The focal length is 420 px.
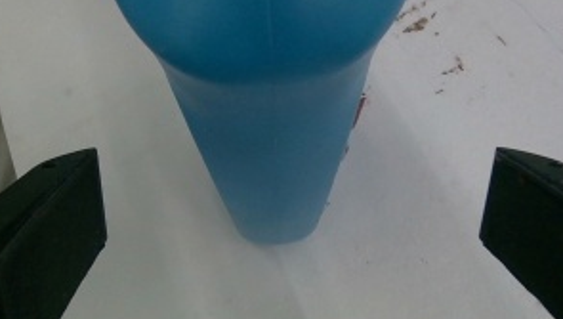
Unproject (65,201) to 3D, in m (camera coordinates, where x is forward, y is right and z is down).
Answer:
(0.076, -0.041, 0.008)

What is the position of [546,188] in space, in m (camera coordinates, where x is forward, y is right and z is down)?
(0.080, 0.049, 0.005)

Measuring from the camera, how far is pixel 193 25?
55mm

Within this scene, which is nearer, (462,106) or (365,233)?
(365,233)

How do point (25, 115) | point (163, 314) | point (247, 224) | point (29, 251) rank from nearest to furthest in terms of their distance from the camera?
point (29, 251) < point (247, 224) < point (163, 314) < point (25, 115)

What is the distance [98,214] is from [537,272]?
91 millimetres

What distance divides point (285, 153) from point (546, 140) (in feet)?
0.624

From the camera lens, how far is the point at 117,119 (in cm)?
22.3

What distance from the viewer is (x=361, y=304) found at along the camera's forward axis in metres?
0.194

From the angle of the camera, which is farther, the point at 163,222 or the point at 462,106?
the point at 462,106

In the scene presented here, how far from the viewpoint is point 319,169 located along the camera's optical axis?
0.105m

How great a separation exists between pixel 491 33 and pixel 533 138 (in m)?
0.066

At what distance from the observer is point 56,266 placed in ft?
0.240

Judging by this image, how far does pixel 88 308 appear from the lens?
0.627 ft

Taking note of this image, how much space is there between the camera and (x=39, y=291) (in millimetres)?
68

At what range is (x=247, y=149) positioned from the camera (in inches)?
3.41

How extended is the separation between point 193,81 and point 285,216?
0.288 feet
